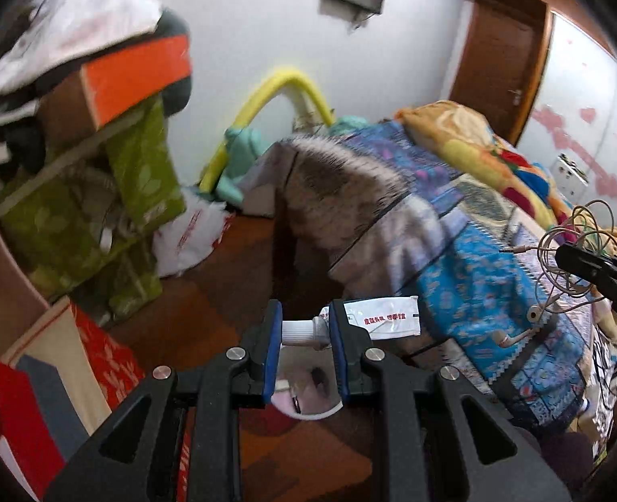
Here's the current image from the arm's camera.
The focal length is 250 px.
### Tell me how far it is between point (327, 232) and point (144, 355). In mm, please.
639 mm

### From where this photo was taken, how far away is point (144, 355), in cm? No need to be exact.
57 cm

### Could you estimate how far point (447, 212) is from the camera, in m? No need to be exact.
0.41 m

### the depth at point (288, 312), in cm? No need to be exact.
75 cm

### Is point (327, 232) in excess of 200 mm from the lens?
yep

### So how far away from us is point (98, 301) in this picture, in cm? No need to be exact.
51 cm

